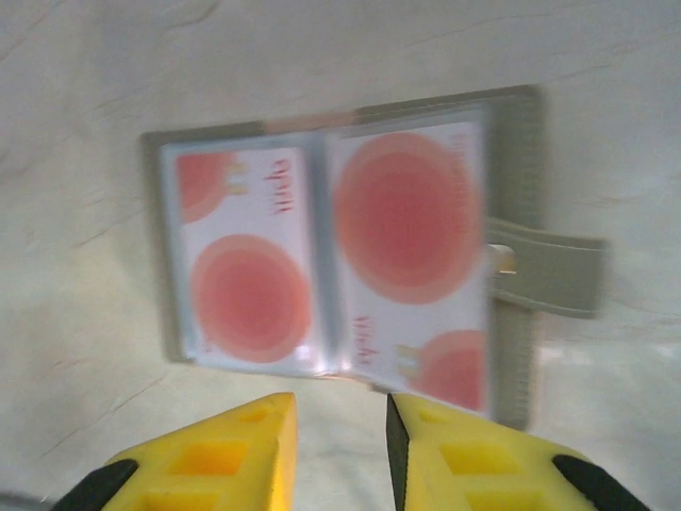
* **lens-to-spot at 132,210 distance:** 19.6 cm
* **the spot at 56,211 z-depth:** 21.4 cm
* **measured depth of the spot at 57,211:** 21.4 cm
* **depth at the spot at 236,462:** 7.0 cm
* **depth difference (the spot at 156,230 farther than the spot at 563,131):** 6.5 cm
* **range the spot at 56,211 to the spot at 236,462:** 20.1 cm
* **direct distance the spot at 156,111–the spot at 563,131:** 15.8 cm
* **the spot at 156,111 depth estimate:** 18.0 cm
